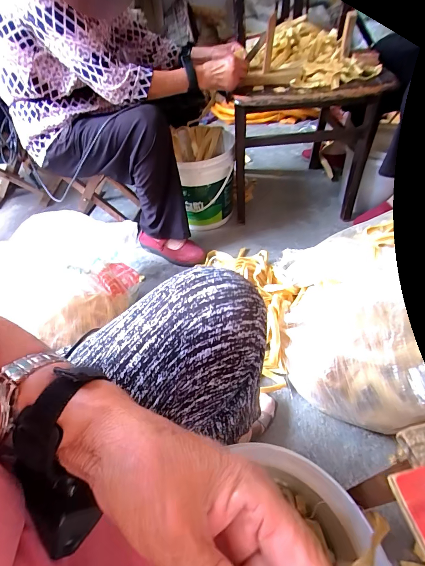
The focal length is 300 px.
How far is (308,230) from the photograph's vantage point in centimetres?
107.4

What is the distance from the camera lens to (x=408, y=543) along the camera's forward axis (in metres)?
0.496

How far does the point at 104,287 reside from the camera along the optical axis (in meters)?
0.717

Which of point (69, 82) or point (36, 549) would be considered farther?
point (69, 82)

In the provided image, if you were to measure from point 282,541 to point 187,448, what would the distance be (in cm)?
5.4

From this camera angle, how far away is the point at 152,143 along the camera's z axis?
0.699 meters

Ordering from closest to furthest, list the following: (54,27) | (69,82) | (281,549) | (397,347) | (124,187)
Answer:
(281,549) < (397,347) < (54,27) < (69,82) < (124,187)

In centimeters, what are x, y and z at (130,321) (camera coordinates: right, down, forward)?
(-7.9, 3.7, 28.6)

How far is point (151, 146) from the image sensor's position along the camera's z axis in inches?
27.40

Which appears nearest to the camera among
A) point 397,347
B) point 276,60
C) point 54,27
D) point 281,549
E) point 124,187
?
point 281,549

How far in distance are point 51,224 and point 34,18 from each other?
39.4cm

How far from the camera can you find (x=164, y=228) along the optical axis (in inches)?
36.89

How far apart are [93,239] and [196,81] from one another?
48.1cm

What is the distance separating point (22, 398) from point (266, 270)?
0.679 m

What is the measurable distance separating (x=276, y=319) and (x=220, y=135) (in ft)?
2.573

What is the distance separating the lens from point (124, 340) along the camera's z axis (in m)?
0.278

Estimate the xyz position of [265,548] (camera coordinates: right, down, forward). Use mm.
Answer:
(23, 114, 127)

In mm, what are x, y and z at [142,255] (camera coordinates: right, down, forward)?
(-240, -94, 1015)

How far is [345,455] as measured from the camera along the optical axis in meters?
0.597

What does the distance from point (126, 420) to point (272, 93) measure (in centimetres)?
89.7

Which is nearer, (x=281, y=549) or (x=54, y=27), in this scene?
(x=281, y=549)

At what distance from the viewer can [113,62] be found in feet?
2.152

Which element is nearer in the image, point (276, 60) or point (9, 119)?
point (9, 119)
